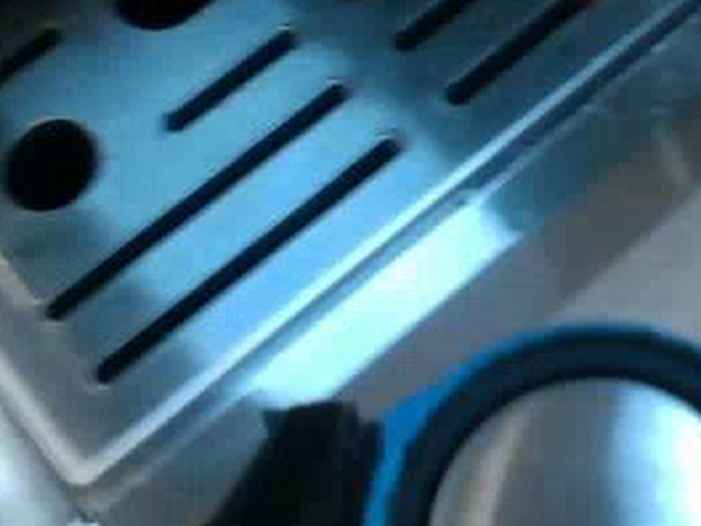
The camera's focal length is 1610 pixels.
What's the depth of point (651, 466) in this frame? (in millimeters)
approx. 85 mm

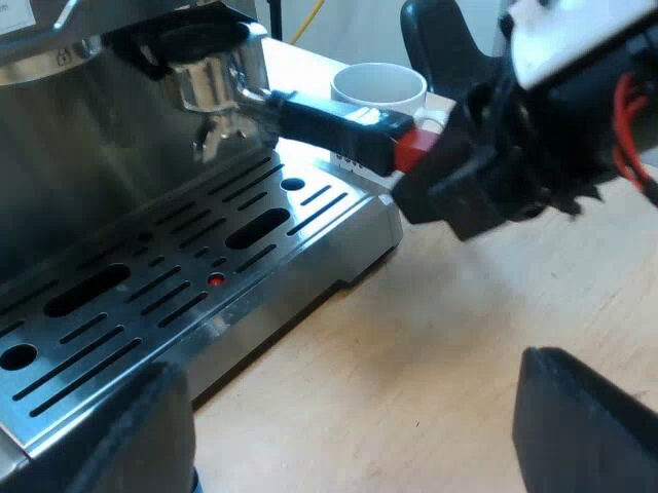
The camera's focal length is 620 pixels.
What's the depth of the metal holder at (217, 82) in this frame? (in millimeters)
approx. 351 mm

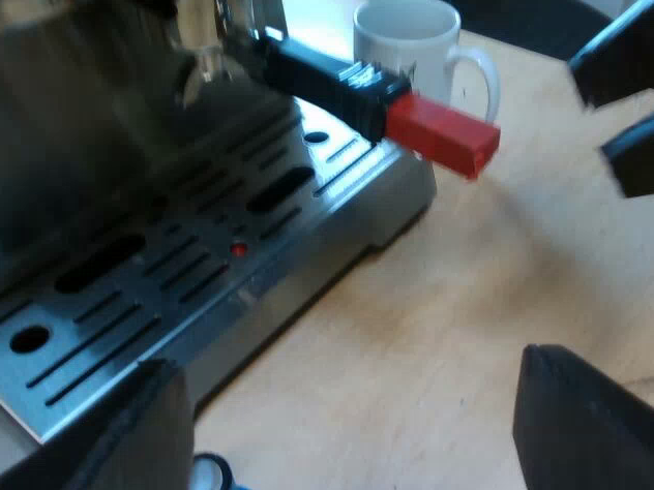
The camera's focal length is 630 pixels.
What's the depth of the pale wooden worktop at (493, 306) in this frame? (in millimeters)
approx. 399 mm

